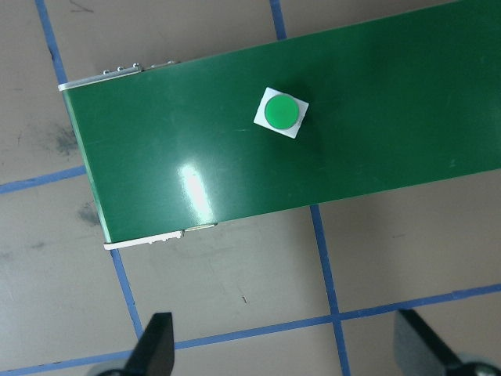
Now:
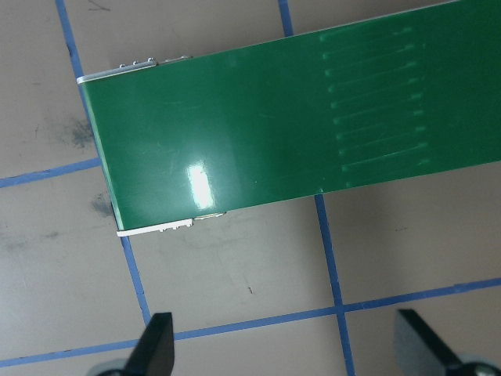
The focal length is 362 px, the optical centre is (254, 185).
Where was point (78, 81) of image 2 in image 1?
[60, 88]
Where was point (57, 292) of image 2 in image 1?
[45, 304]
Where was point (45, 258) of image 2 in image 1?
[32, 270]
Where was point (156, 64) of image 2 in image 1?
[141, 70]
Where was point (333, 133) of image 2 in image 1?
[328, 141]
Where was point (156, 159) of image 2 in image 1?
[143, 169]
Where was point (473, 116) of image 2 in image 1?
[473, 122]
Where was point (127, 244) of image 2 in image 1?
[116, 254]
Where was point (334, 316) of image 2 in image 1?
[330, 324]
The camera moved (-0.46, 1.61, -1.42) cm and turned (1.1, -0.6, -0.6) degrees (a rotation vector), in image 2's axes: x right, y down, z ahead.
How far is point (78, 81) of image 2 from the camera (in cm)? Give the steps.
Same point in image 1: (60, 88)
Lens distortion: small
With the camera's turn undone = (60, 88) rotated by (-1.1, 0.6, 0.6) degrees = (67, 94)
Parallax in y = 94 - 81 = 13 px
Pixels from centre = 94 - 185 = -91 px
Depth = (focal length * move down - pixels from centre * move ahead) / parallax = (362 * 1.61 - (-91) * (-1.42)) / 13 = (582.82 - 129.22) / 13 = 453.6 / 13 = 34.9 cm
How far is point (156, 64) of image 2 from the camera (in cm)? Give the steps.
Same point in image 1: (141, 70)
Lens distortion: small
With the camera's turn undone = (141, 70) rotated by (-1.1, 0.6, 0.6) degrees = (147, 77)
Parallax in y = 77 - 64 = 13 px
Pixels from centre = 77 - 185 = -108 px
Depth = (focal length * move down - pixels from centre * move ahead) / parallax = (362 * 1.61 - (-108) * (-1.42)) / 13 = (582.82 - 153.36) / 13 = 429.46 / 13 = 33.0 cm
